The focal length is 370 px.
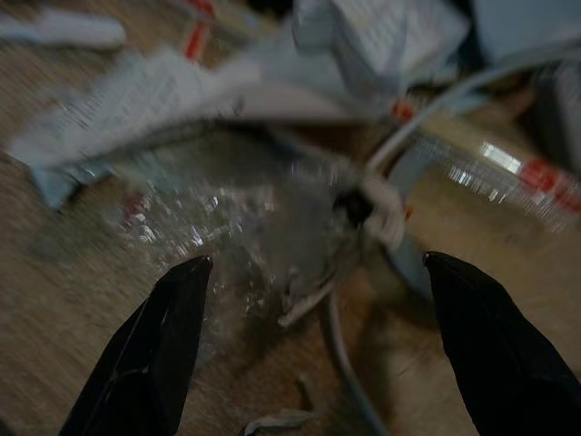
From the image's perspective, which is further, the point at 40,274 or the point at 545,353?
the point at 40,274

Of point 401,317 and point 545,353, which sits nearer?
point 545,353

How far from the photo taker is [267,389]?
0.421 feet

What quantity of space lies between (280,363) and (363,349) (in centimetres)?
3.1

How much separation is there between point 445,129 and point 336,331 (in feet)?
0.288

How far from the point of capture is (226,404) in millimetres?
127

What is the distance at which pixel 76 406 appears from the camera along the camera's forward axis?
63 mm

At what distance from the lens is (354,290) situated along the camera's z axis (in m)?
0.135

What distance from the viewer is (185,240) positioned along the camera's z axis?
0.408 ft

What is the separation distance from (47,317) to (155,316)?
0.074m

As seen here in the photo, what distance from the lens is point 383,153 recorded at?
135mm

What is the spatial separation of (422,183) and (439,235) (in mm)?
21

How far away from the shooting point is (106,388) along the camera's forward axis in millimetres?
64

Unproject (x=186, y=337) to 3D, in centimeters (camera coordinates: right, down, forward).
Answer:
(-2.4, 2.8, 8.5)

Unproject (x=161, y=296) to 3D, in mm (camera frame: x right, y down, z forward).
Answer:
(-29, 18, 83)

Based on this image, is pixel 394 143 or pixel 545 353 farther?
pixel 394 143

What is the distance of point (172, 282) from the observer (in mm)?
89

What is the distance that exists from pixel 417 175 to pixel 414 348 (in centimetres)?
6.5

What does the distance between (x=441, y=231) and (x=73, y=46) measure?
0.533ft

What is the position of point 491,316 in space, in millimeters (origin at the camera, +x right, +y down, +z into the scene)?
(42, 21, 77)

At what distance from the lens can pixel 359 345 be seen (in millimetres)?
135
